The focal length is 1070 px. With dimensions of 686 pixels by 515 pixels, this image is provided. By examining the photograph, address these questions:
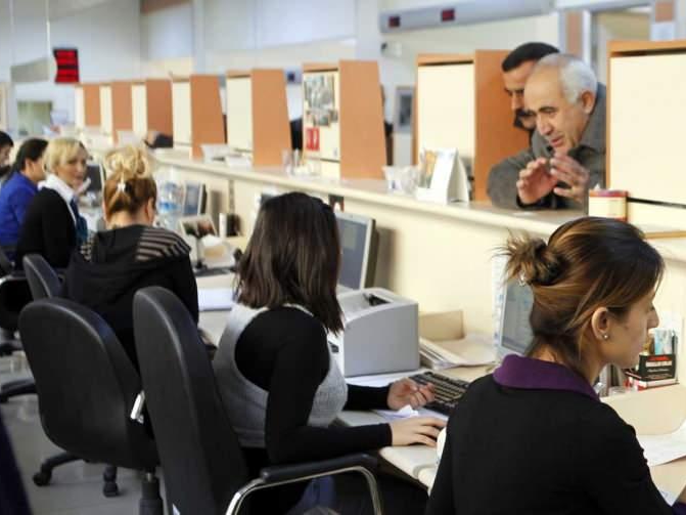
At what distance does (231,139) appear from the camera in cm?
549

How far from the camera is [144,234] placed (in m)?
3.20

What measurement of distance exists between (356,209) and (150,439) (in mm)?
1245

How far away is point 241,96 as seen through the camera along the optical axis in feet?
17.2

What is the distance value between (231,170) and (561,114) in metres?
2.29

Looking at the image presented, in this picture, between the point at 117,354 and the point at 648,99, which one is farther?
the point at 117,354

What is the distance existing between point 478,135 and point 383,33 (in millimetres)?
5082

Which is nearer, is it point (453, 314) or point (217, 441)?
point (217, 441)

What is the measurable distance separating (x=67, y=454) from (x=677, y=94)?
2.65 m

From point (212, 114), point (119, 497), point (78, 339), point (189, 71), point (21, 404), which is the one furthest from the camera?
point (189, 71)

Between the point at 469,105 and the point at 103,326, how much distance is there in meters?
1.26

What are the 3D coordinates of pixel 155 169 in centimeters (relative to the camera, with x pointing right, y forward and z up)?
(-105, 600, 49)

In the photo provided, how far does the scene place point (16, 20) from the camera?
42.9ft

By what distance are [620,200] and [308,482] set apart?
96 centimetres

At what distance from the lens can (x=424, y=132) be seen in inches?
136

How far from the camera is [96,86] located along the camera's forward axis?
9102mm

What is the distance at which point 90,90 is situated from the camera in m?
9.09

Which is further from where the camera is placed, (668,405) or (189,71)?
(189,71)

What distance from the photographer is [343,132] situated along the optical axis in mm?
4031

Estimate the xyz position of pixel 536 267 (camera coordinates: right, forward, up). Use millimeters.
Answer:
(286, 1580, -15)

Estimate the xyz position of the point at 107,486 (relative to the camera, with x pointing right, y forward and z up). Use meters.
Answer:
(-0.85, 3.85, -0.83)

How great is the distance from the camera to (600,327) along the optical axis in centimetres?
157

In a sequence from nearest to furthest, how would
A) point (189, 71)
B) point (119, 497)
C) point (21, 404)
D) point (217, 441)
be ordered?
point (217, 441)
point (119, 497)
point (21, 404)
point (189, 71)
